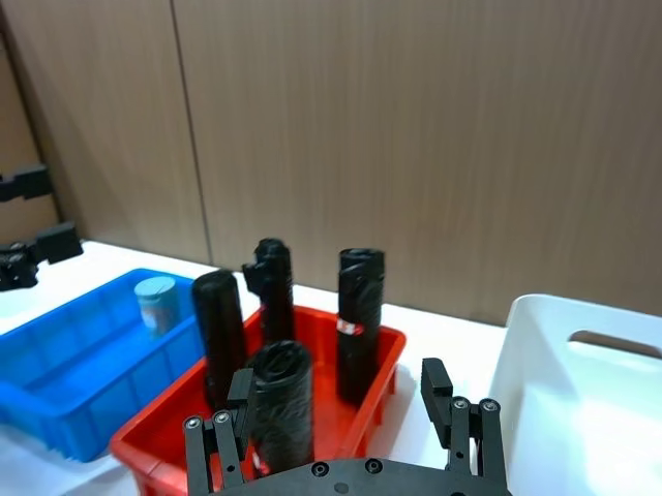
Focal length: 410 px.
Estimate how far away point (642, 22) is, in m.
0.386
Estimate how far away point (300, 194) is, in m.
0.616
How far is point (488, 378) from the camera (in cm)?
47.1
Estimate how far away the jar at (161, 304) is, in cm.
48.2
